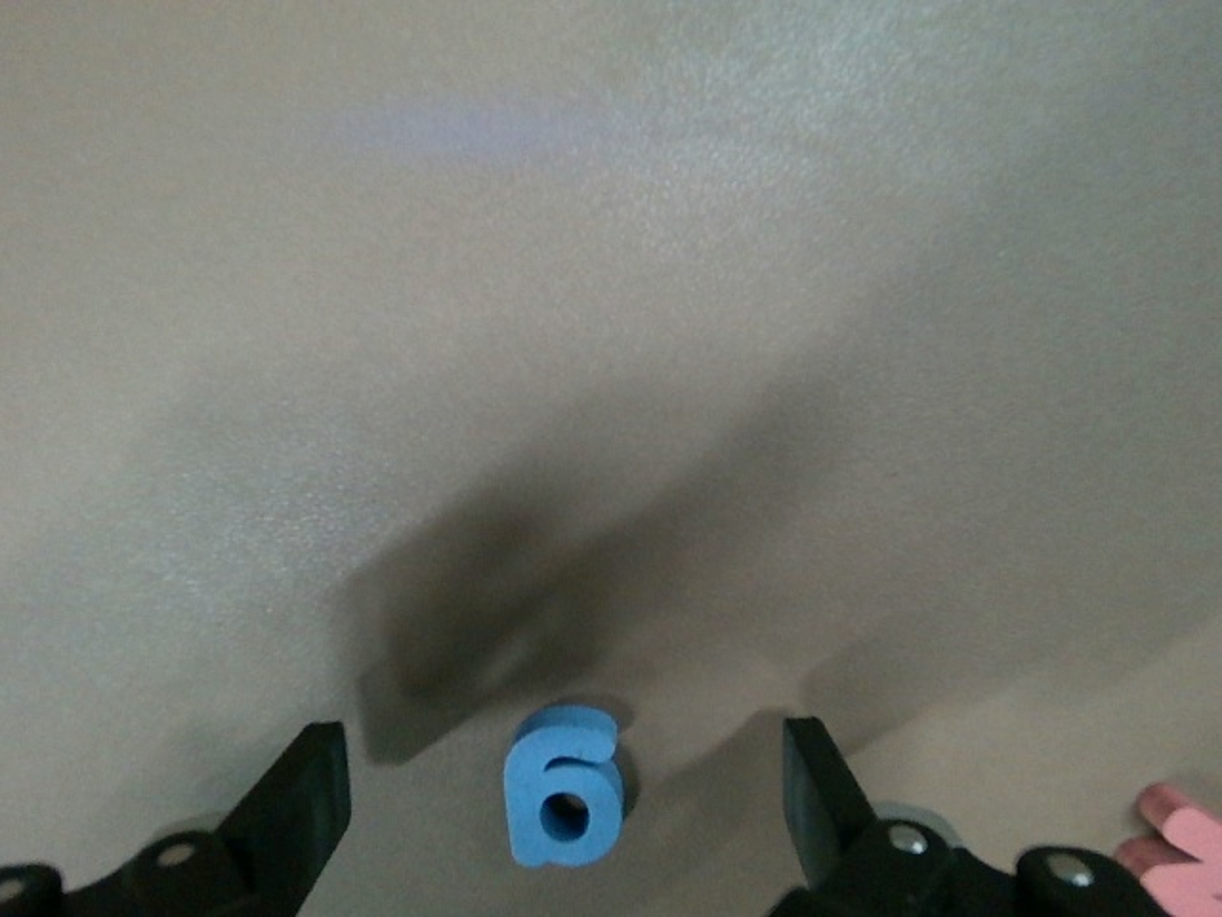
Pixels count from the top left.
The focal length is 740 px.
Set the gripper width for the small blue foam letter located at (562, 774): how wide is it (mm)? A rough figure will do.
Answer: 24 mm.
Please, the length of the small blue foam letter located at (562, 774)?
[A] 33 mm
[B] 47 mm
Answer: [A]
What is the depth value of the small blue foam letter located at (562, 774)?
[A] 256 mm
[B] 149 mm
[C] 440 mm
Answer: [B]
